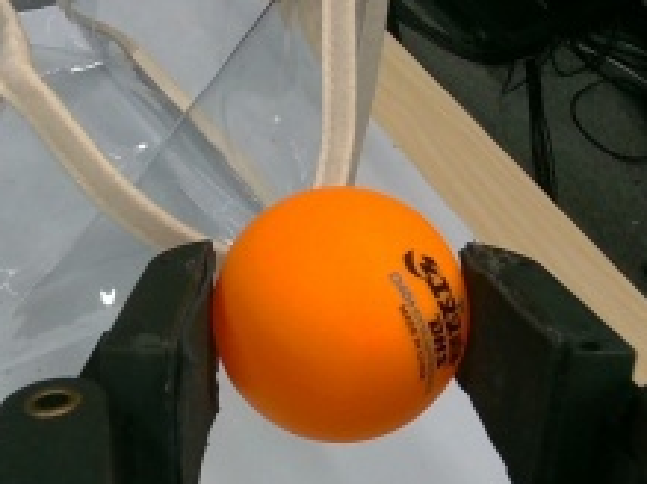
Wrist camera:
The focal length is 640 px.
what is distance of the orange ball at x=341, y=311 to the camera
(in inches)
~2.9 inches
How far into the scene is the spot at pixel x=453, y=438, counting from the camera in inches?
~12.7 inches
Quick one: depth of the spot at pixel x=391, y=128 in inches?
~18.7 inches
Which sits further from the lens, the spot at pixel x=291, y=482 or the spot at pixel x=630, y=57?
The spot at pixel x=630, y=57
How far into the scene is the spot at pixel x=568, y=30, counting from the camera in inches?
~67.5 inches
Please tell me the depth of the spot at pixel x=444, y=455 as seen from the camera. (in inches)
~12.4 inches
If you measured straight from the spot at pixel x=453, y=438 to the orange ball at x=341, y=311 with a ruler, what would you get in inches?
~10.7 inches
